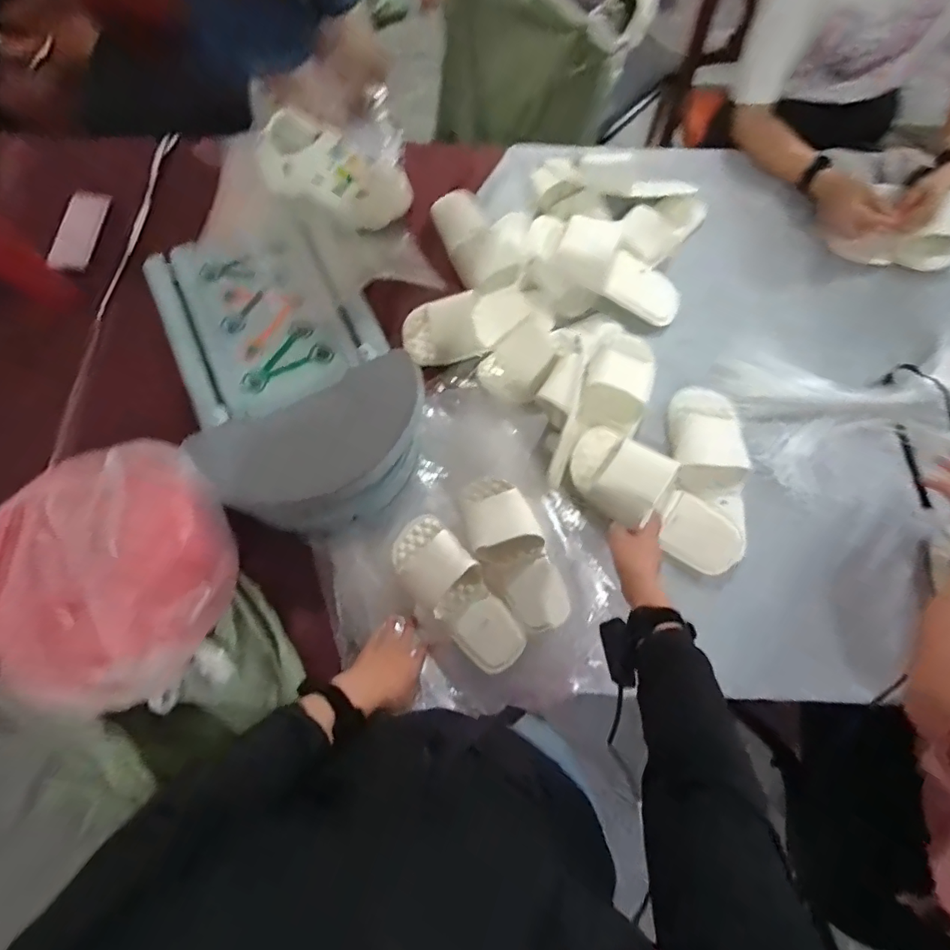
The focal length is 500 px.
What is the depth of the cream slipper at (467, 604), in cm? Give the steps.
Opposite edges: (405, 526), (505, 671)
Real size across the view ~ 24.5 cm
Size in the image = sqrt((505 - 405)**2 + (671 - 526)**2) = 176 px
Depth = focal length * real size / size in the image = 500 * 24.5 / 176 = 69.6 cm
